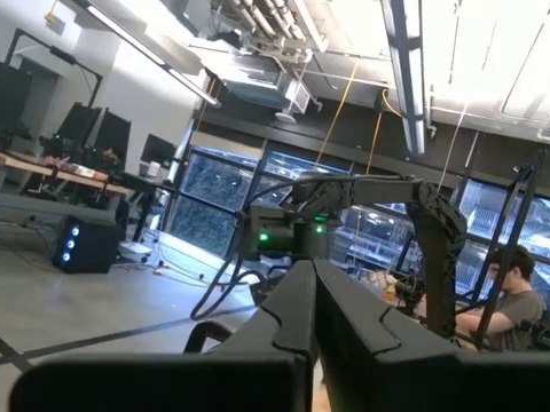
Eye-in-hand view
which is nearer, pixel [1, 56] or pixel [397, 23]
pixel [397, 23]
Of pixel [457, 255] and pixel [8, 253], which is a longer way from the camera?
pixel [8, 253]
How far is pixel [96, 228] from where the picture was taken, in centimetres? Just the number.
346
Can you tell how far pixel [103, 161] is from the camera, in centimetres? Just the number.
359
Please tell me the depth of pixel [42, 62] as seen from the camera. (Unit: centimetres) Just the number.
368
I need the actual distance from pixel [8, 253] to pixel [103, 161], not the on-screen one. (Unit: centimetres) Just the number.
113
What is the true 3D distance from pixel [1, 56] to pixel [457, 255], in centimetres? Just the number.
439
